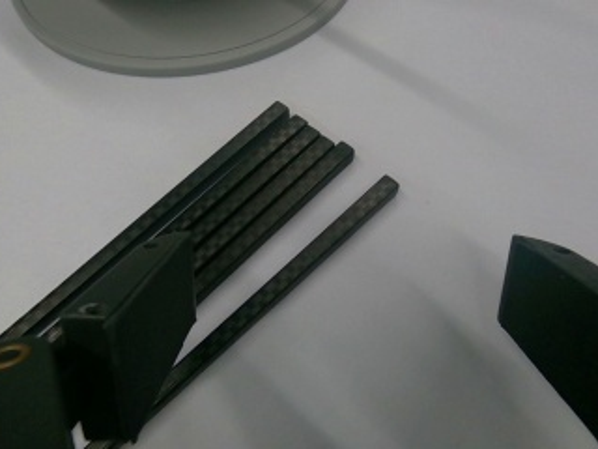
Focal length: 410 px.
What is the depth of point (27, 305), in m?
0.116
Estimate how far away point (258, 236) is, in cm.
12.2
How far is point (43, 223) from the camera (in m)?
0.128
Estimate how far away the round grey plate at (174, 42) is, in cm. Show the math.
Real size ≈ 10.8 cm
Opposite edges: (38, 38), (305, 38)
Size in pixels = 305 - 38 = 267 px
Distance from the camera = focal length * real size / size in pixels = 410 * 10.8 / 267 = 16.6 cm
